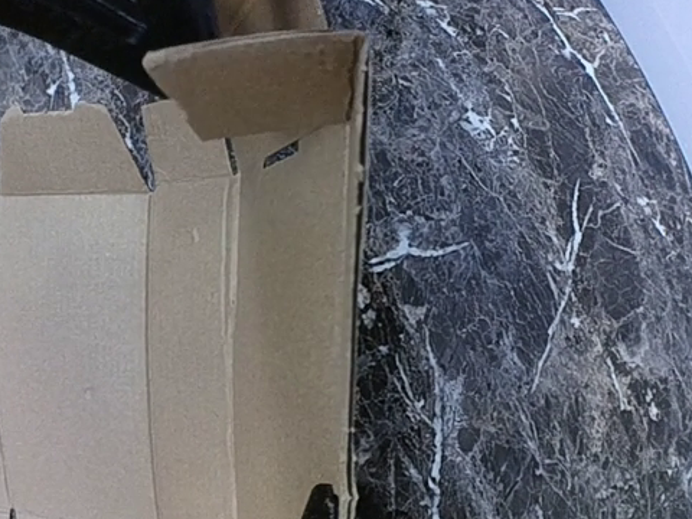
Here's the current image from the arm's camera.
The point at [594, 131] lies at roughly 37.9 centimeters from the camera.
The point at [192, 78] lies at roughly 8.8 centimeters from the camera.
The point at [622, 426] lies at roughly 31.4 centimeters from the camera.
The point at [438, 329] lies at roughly 29.6 centimeters from the camera.
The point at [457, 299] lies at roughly 30.4 centimeters from the camera.
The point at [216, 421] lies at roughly 22.8 centimeters from the camera.
